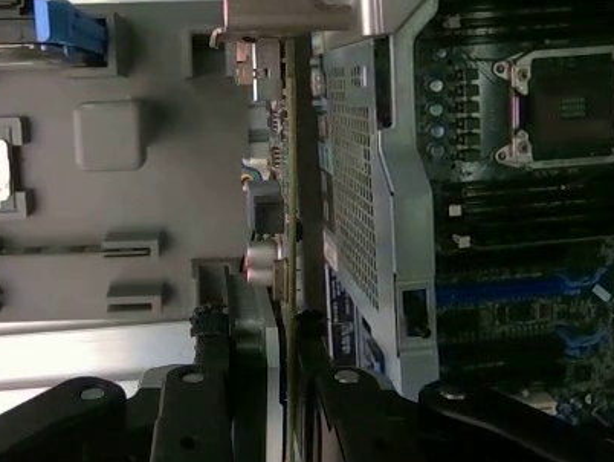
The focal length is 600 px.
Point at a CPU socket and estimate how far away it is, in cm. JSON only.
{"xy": [573, 94], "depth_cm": 38.2}
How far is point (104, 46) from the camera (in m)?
0.348
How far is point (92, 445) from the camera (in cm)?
9.8
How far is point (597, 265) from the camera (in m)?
0.397
